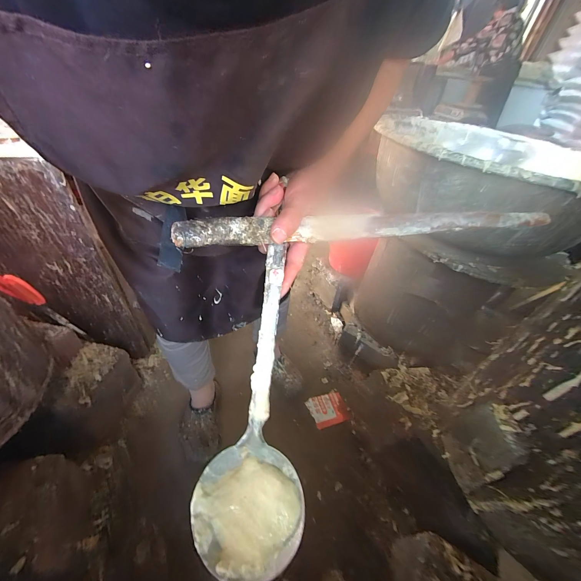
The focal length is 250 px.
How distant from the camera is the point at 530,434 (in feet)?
1.191

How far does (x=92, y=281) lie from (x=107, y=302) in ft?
0.257

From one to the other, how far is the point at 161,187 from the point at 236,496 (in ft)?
0.923

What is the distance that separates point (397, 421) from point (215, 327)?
1.710ft

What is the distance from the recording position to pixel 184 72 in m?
0.140

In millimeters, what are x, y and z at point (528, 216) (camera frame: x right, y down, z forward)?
(278, -86, 294)

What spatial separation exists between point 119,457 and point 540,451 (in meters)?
0.894

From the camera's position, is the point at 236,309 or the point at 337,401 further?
the point at 337,401

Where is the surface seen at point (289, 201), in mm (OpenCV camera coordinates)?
(-1, -89, 254)

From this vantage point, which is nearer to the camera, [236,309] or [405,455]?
[236,309]

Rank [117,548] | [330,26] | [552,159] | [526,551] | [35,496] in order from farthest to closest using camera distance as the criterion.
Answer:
[552,159] > [117,548] > [35,496] > [526,551] > [330,26]

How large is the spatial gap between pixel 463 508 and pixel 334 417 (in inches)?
14.74

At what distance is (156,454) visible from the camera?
2.310 ft

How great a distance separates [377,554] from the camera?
590mm

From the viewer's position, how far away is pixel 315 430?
2.648 feet

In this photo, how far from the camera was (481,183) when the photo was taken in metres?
0.442

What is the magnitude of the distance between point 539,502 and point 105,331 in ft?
3.439

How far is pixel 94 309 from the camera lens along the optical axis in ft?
2.394

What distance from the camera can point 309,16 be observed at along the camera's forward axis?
151 mm

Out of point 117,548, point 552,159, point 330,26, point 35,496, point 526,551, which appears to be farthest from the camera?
point 552,159

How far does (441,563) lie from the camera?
0.474m

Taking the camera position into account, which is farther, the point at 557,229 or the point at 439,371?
the point at 439,371

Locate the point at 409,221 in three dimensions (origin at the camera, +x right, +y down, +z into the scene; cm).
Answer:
(13.1, -7.6, 27.8)
